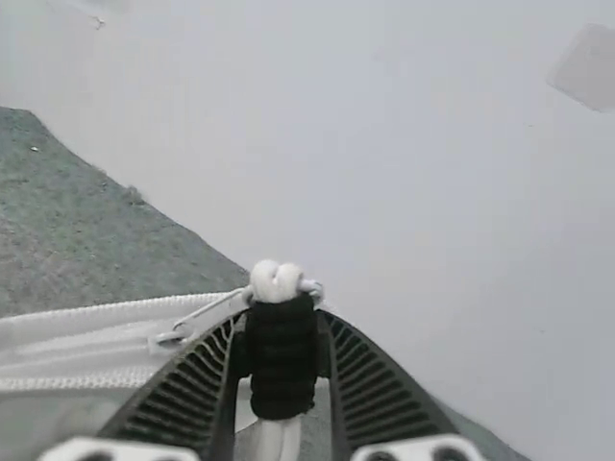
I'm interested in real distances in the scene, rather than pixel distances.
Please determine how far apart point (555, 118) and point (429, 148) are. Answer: Just about 11.1 cm.
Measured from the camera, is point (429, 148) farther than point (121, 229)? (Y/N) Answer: N
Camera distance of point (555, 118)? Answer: Estimated at 38.5 cm.
